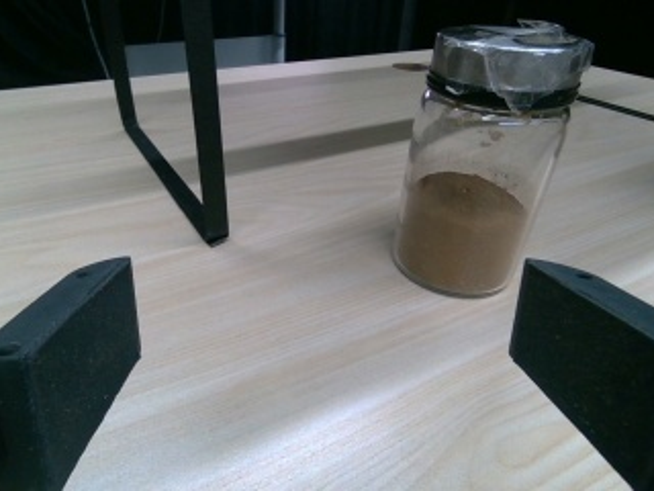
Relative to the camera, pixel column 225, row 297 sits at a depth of twenty-one centimetres.
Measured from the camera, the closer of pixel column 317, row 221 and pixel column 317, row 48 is pixel column 317, row 221.
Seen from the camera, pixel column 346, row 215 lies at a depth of twenty-nine centimetres.
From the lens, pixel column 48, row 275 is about twenty-one centimetres away.
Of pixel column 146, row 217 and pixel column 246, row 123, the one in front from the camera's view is pixel column 146, row 217.
